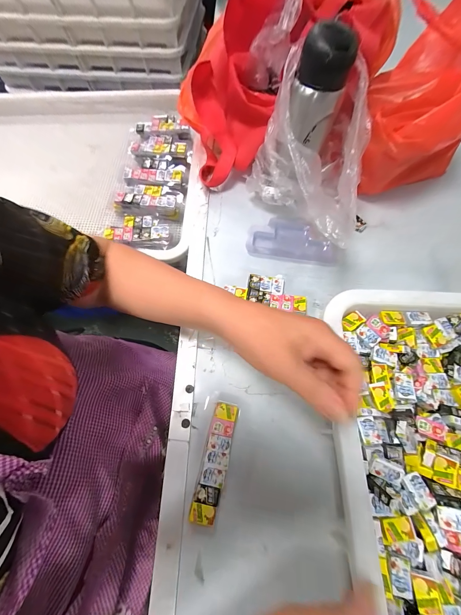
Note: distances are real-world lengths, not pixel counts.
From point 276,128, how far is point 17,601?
498mm

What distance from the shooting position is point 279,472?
0.286m

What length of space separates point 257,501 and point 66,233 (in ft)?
1.122

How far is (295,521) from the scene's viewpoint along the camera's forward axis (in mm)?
269

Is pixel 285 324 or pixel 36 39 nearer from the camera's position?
pixel 285 324

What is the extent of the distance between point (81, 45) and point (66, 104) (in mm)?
201

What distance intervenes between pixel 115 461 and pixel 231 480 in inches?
5.15

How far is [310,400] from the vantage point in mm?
206

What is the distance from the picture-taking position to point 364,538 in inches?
8.77

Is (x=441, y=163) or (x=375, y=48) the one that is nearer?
(x=375, y=48)

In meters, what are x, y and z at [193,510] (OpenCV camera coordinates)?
(-0.038, 0.208, 0.266)

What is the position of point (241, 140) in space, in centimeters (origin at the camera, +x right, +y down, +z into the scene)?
(1.9, -28.2, 43.9)

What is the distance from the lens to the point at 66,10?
25.45 inches

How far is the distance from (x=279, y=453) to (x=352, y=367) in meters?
0.154

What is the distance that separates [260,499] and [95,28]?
1.083m

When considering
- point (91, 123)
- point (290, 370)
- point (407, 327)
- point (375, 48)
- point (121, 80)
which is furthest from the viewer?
point (121, 80)

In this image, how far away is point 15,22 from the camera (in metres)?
0.670

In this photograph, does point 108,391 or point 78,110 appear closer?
point 108,391

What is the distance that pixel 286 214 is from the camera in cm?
43.4

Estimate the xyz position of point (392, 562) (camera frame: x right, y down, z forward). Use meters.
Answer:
(0.139, 0.218, 0.223)

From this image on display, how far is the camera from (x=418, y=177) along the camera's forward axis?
45.8cm

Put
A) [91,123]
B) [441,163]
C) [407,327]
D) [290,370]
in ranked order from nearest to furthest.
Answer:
[290,370] < [407,327] < [441,163] < [91,123]

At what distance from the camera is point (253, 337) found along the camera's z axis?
212mm
